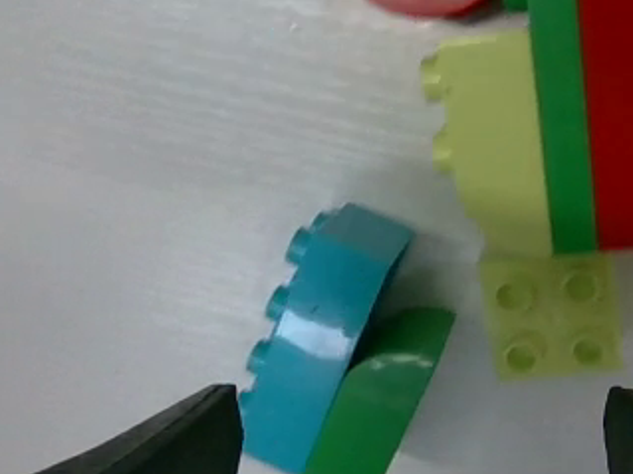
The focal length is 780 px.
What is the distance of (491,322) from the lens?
0.182 m

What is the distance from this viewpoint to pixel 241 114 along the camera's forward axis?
0.681 ft

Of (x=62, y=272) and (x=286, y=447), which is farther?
(x=62, y=272)

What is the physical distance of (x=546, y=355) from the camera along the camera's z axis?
0.589 ft

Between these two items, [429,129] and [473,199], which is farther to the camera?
[429,129]

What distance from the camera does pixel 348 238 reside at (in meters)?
0.182

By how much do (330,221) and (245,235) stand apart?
0.109 feet

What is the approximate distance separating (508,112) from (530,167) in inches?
0.48

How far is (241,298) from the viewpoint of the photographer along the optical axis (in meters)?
0.222

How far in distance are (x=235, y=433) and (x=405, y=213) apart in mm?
77

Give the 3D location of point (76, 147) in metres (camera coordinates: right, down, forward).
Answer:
(-0.063, -0.023, 0.224)

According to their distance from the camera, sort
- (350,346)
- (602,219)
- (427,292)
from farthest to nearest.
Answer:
(427,292) > (350,346) > (602,219)

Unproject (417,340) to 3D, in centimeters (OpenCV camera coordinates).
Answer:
(2.4, 2.5, 18.5)

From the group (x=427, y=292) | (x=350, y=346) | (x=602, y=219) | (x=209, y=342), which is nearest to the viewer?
(x=602, y=219)

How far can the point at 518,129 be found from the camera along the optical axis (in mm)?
157

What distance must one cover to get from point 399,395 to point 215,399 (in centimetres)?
5.6

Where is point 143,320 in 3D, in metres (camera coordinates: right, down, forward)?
(-0.049, 0.024, 0.233)

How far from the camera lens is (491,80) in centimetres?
15.6

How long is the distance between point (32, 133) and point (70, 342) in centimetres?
6.1

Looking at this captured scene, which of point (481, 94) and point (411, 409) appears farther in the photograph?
point (411, 409)

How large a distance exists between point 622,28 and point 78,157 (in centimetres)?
14.6

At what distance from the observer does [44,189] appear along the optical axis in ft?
0.757

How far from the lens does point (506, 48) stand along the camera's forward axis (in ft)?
0.502
